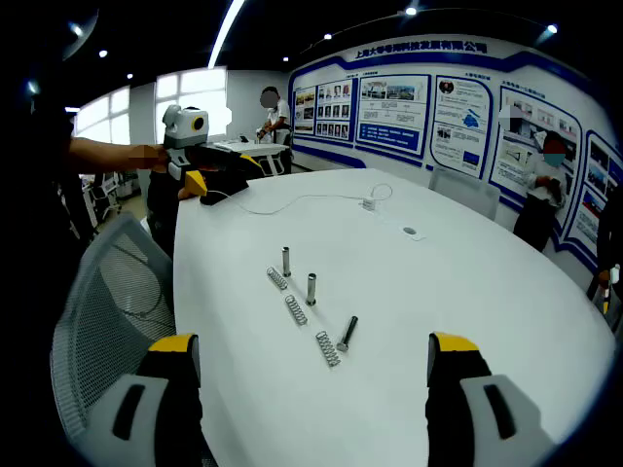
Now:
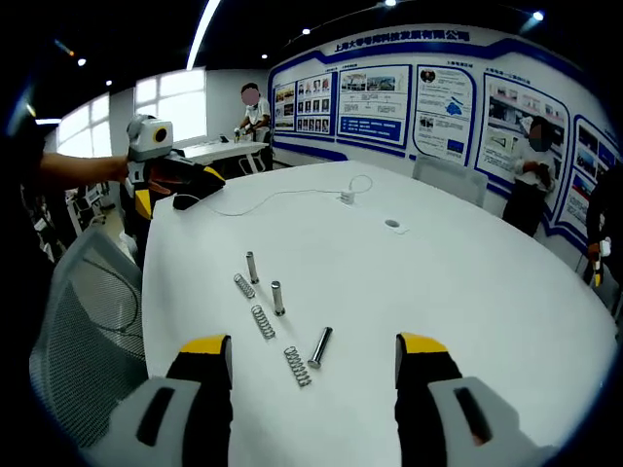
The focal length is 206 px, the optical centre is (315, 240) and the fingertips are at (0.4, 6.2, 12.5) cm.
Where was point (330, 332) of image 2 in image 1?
[356, 320]
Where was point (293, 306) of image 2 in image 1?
[323, 298]
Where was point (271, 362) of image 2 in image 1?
[303, 345]
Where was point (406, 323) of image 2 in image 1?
[425, 322]
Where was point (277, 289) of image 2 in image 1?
[313, 280]
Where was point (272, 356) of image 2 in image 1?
[304, 340]
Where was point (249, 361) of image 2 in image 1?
[283, 344]
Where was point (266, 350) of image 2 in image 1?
[298, 335]
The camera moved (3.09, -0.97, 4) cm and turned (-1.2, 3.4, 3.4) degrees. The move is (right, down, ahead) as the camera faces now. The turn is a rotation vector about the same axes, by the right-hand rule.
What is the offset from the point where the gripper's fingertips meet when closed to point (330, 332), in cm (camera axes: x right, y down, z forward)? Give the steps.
Match in image 1: (356, 320)
Lens distortion: small
With the camera's turn undone = (356, 320) rotated by (1.2, -3.4, -3.4) degrees = (348, 312)
Shift in y = 312 - 332 = -20 px
Pixels from centre = 312 - 240 = 72 px
Depth = (focal length * move down - pixels from centre * move ahead) / shift = (206 * (-0.97) - 72 * 4) / (-20) = (-199.82 - 288) / (-20) = -487.82 / (-20) = 24.4 cm
Right of the camera ~ 1.9 cm
Down from the camera ~ 11.7 cm
Offset = (right, down, depth) - fingertips = (1.9, 11.7, 24.4) - (0.4, 6.2, 12.5) = (1.5, 5.5, 11.9) cm
Between the fingers? no
